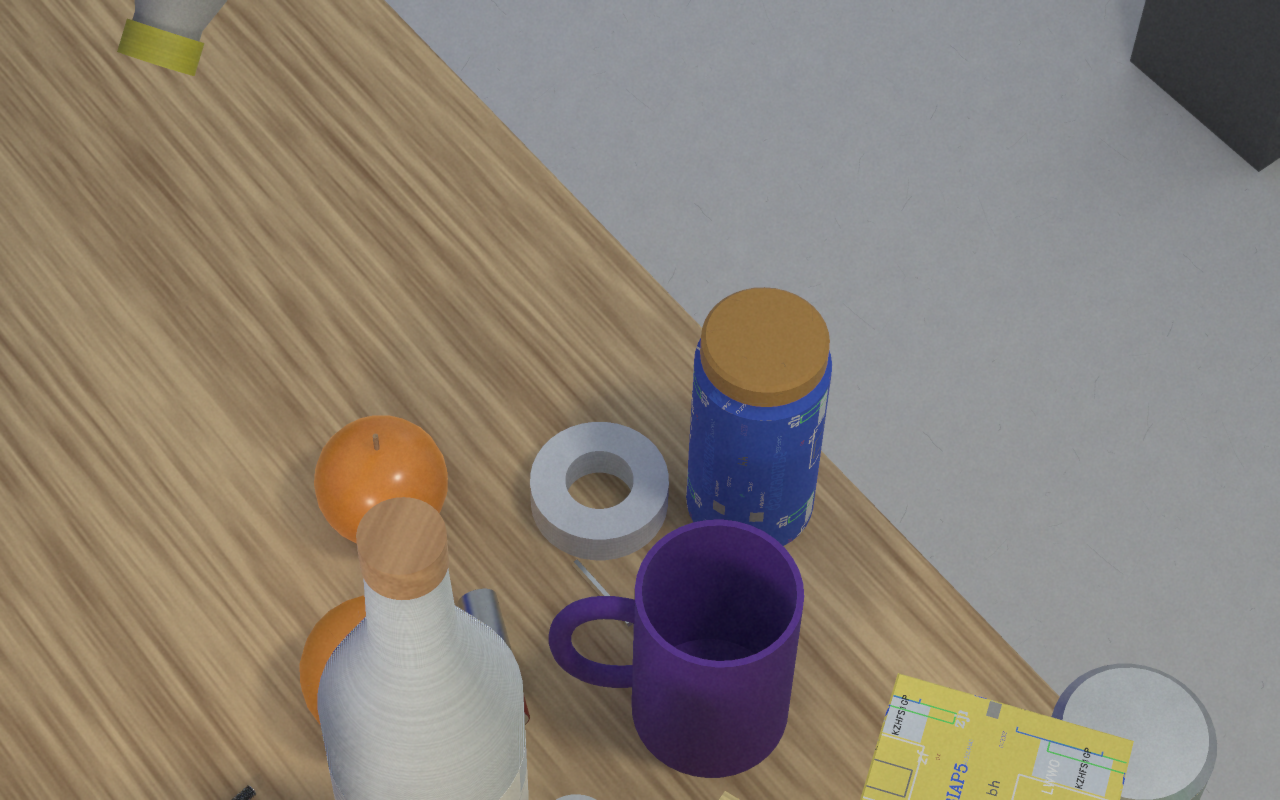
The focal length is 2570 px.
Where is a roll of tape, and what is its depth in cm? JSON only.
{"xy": [592, 524], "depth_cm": 118.7}
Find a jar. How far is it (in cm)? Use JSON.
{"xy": [758, 412], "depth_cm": 110.1}
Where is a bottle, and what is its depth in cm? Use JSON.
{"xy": [419, 678], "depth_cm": 90.2}
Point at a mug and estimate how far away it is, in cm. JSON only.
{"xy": [707, 616], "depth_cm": 115.4}
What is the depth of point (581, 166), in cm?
224.8
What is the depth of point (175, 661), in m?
1.166
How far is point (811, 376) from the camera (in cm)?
109.3
